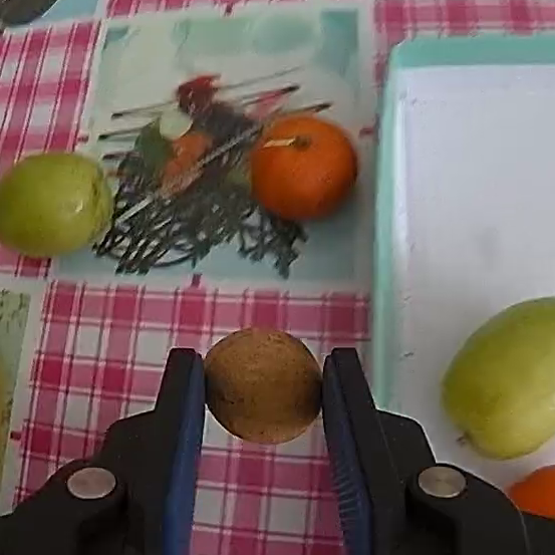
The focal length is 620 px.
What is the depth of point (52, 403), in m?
0.205
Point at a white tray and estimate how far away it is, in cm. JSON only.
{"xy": [518, 169], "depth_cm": 20.0}
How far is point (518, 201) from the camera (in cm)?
19.5
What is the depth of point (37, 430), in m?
0.201
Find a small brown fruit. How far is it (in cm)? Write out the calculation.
Position in the image: (261, 372)
Endpoints: (262, 329), (262, 443)
Size in pixels = 443 − 329 = 114 px
Real size ≈ 2.3 cm
Depth = focal length × real size ÷ size in pixels = 620 × 2.3 ÷ 114 = 12.5 cm
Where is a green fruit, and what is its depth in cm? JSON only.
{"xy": [523, 372], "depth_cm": 14.2}
